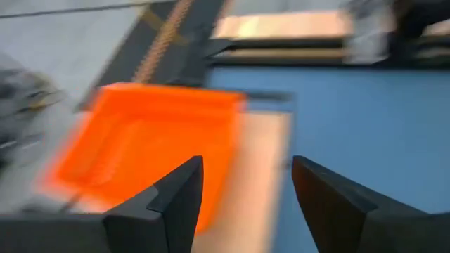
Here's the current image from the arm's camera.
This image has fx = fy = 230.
The approach-axis offset between the TCP and the red basket at pixel column 152, row 152 is 138 millimeters.
To center on the red basket at pixel column 152, row 152, the arm must translate left.
